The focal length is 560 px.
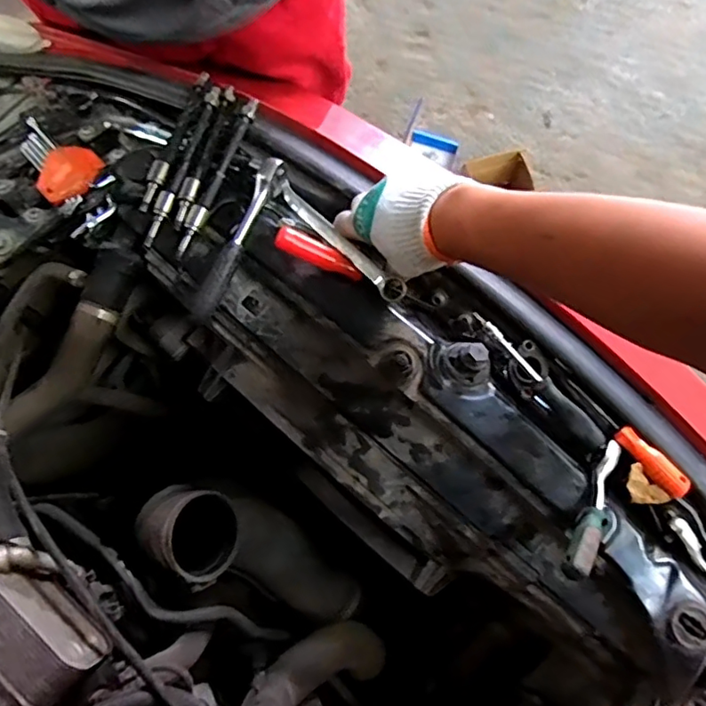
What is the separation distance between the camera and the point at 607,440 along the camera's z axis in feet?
1.780

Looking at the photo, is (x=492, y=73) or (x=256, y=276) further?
(x=492, y=73)

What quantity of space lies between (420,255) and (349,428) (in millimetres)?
186

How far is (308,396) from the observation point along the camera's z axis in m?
0.577

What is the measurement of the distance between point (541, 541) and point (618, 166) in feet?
3.584

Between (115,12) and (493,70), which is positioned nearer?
(115,12)

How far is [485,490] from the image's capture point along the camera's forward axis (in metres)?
0.549

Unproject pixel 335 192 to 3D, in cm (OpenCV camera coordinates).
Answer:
(-1.9, -17.2, 60.1)

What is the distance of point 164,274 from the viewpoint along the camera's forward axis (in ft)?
1.994

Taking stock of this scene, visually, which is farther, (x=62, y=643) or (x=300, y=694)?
(x=300, y=694)

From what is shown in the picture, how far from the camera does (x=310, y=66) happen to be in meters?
0.679

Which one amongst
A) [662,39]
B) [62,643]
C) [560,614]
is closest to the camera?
[62,643]

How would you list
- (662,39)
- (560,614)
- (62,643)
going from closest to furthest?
(62,643)
(560,614)
(662,39)

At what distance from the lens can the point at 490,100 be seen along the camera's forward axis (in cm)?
136.4

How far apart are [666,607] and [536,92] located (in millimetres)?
1225

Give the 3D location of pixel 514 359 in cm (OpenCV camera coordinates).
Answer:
(15.7, 0.6, 54.7)

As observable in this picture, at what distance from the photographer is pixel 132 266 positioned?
60.9 cm

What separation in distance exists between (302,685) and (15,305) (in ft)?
1.604

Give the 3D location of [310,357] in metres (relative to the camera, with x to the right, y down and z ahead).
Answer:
(-0.043, 0.005, 0.574)

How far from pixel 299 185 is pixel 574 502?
422 millimetres

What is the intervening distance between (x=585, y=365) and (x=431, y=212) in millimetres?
228

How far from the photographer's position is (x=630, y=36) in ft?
4.407

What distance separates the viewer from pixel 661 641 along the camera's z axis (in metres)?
0.494
